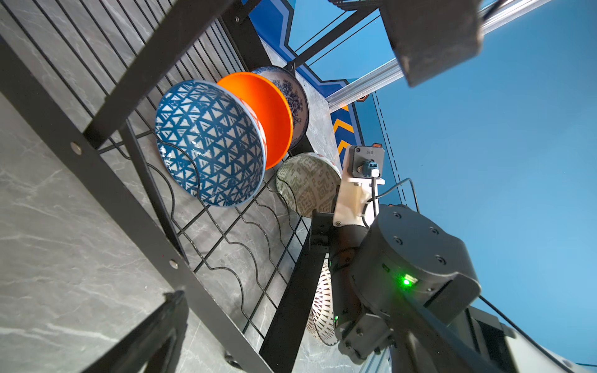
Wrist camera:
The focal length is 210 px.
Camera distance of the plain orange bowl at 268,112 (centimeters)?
25.5 centimeters
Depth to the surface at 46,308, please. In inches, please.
5.6 inches
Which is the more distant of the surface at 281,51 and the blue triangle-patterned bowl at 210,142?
the surface at 281,51
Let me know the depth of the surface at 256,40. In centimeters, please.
32.8 centimeters
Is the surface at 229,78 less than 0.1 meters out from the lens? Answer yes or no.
no
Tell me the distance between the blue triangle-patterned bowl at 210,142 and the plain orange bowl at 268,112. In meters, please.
0.080 meters
